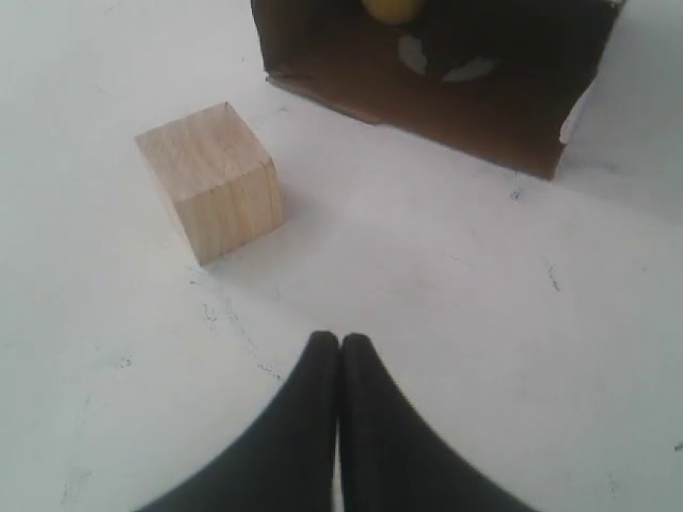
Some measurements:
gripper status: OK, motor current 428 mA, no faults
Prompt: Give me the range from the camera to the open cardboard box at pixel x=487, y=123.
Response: 39.9 cm

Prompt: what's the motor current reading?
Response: 428 mA

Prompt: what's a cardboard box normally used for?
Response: It's used for storing or shipping things.

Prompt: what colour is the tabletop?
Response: White, with dark scuff marks

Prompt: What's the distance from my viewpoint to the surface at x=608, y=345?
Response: 29.5 cm

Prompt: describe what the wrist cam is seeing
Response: A plain wooden block sits on a scuffed white surface near an open brown box with a yellowish round object inside, with dark gripper fingers at the bottom.

